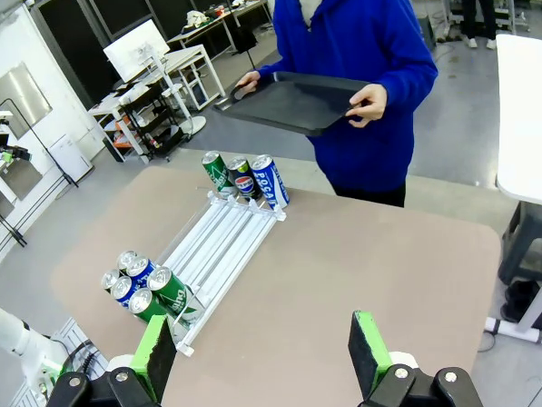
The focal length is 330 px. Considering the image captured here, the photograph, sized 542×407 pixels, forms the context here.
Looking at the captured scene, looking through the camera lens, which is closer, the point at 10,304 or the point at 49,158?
the point at 10,304

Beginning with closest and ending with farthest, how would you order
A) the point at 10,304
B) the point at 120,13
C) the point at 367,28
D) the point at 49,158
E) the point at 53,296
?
1. the point at 367,28
2. the point at 53,296
3. the point at 10,304
4. the point at 49,158
5. the point at 120,13

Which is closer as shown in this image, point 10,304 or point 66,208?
point 10,304

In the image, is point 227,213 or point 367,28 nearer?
point 367,28

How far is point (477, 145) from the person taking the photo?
6.424 feet

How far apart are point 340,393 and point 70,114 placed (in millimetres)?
4635

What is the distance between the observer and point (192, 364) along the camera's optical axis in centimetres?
56.7

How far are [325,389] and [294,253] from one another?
29.4cm

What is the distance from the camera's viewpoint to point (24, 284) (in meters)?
2.65

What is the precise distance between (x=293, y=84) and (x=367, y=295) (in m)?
0.54

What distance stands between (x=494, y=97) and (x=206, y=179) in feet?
8.51

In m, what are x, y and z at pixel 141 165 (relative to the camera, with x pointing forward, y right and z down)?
(3.401, -1.409, -0.418)

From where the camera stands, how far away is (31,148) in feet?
11.33

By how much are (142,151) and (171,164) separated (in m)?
0.48

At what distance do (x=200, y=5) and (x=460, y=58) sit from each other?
419.1 cm

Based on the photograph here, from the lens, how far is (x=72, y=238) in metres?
2.88

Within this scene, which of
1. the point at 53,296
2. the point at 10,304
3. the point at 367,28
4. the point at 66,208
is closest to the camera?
the point at 367,28

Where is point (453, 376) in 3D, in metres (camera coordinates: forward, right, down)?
(0.082, 0.057, 0.053)

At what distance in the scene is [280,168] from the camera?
2.48 metres

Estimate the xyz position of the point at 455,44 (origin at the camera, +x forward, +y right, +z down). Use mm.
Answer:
(3166, 2165, -1888)

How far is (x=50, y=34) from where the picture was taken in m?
3.26

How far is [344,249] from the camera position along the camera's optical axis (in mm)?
646

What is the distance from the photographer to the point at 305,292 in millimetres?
606
